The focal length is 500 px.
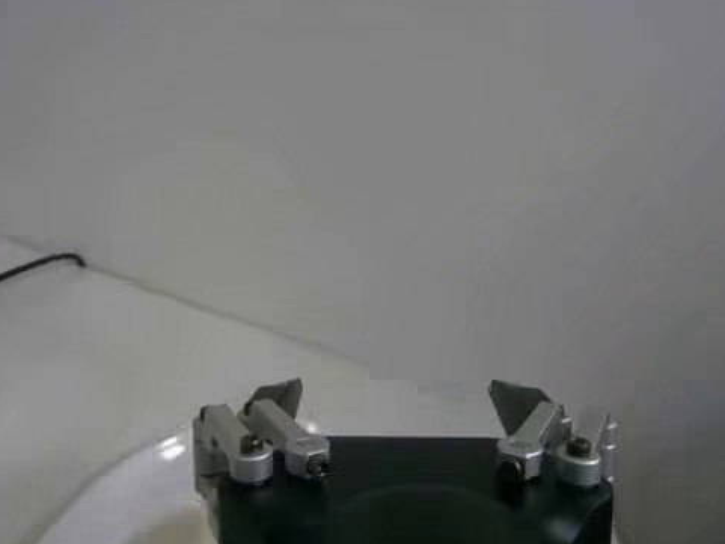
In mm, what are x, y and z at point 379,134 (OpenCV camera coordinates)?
(16, -135, 493)

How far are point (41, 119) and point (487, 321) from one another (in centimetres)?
53.8

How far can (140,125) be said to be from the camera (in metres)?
0.534

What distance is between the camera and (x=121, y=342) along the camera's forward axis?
0.499 m

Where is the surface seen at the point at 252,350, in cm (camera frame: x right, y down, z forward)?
(-12.0, 8.5, 54.7)

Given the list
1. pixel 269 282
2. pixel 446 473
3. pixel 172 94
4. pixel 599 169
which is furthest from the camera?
pixel 269 282

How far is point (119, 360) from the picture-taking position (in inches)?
18.66

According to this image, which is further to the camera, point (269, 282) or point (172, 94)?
point (269, 282)

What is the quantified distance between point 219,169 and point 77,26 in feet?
0.632

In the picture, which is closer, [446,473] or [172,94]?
[446,473]

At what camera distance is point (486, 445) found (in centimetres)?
16.2

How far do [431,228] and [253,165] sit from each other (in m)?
0.198

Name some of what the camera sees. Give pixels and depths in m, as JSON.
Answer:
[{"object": "plate", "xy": [115, 485], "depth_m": 0.330}]

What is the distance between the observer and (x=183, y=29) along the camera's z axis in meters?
0.487

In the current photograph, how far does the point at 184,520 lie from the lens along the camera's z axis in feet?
1.116

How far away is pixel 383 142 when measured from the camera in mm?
496

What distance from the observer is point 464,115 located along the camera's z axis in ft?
1.547

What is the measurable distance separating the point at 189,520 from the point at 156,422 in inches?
4.15
